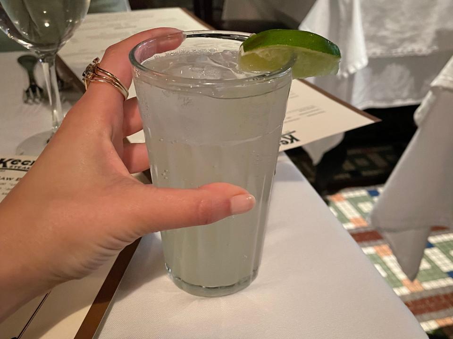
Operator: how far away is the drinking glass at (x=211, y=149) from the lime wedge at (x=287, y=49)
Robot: It comes to 58 millimeters.
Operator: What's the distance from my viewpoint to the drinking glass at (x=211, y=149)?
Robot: About 263 millimeters.
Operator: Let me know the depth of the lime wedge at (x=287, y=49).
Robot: It's 262 millimeters away.
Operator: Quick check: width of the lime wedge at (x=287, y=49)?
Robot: Looks like 22 millimeters.
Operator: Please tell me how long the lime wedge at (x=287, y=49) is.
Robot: I'd put the lime wedge at (x=287, y=49) at 47 millimeters.
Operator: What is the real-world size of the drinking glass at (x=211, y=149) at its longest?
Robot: 127 millimeters or so.
